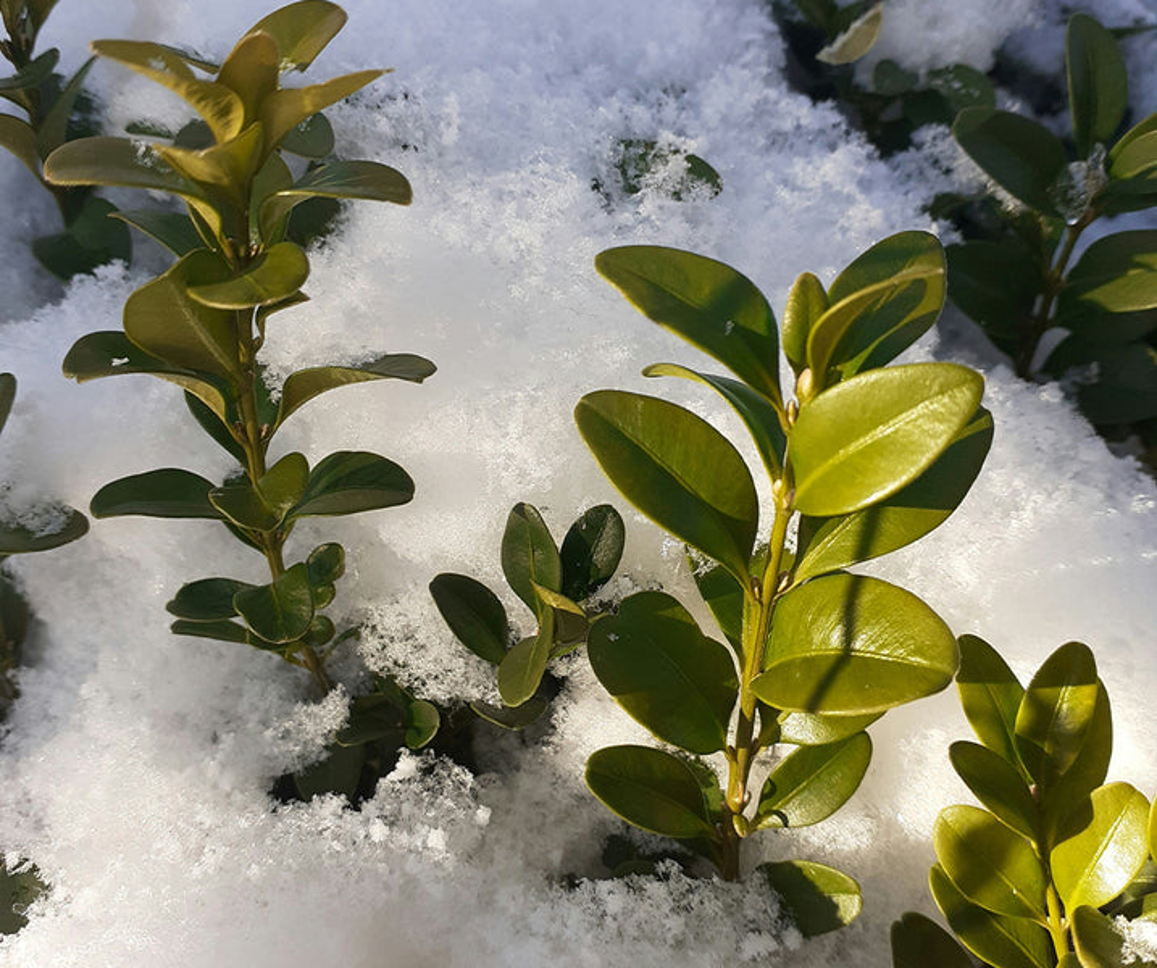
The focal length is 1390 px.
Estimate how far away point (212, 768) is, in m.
0.242
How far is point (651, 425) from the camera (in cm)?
18.8
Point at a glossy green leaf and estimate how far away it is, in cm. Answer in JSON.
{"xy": [854, 649], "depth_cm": 18.2}
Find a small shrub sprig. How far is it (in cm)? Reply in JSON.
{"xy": [768, 591], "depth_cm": 19.2}
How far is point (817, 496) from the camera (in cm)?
17.2
